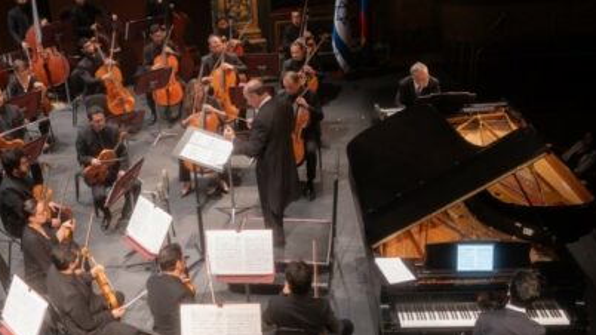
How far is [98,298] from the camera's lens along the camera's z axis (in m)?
5.58

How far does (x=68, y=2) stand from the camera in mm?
12914

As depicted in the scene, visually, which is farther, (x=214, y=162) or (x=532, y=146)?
(x=214, y=162)

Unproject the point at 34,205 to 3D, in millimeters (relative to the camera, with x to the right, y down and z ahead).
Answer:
(-2235, 321, 5884)

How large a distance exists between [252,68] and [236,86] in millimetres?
620

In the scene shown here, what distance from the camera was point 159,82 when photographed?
351 inches

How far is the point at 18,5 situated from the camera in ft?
39.4

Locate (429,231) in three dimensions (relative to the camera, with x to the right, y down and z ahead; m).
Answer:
(1.01, 0.50, 5.70)

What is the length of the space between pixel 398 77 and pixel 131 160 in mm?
5137

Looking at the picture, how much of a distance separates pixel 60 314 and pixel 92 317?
26 cm

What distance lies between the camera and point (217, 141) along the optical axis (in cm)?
640

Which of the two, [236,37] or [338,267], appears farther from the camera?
[236,37]

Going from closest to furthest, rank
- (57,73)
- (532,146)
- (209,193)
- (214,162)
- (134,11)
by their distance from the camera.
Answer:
(532,146)
(214,162)
(209,193)
(57,73)
(134,11)

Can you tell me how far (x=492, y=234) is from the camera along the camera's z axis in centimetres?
557

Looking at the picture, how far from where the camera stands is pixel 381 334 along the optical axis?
18.0ft

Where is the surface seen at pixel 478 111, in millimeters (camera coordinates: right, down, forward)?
(1849, -576, 7643)

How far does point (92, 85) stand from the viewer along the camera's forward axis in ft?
32.6

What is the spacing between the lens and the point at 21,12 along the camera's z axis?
36.8 feet

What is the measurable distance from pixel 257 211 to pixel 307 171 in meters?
0.78

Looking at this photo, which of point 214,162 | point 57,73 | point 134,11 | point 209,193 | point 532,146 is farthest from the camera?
point 134,11

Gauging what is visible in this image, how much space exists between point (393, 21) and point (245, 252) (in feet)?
26.3

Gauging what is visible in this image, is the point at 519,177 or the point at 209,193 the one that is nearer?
the point at 519,177

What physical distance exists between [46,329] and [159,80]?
380cm
